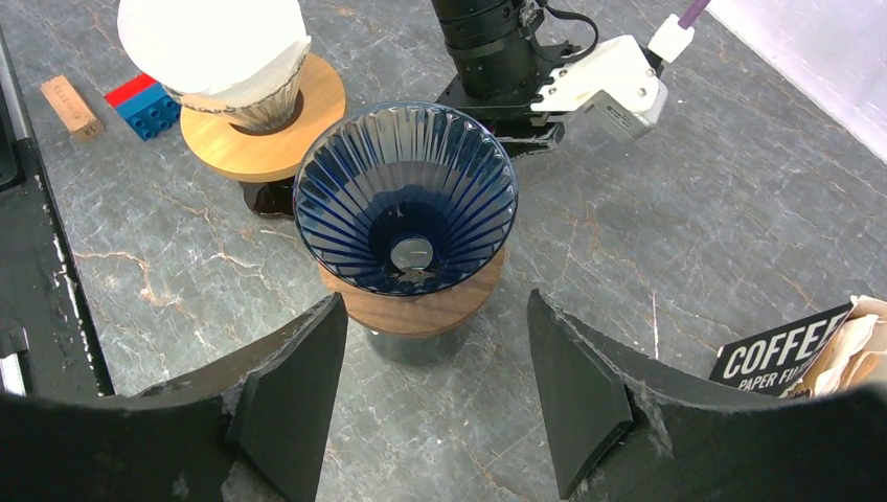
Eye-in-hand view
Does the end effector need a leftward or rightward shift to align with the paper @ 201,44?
left
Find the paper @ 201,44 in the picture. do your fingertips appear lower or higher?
lower
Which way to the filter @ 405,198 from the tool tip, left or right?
left
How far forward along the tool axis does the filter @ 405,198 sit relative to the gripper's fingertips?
9.7cm
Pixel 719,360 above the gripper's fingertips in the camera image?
no
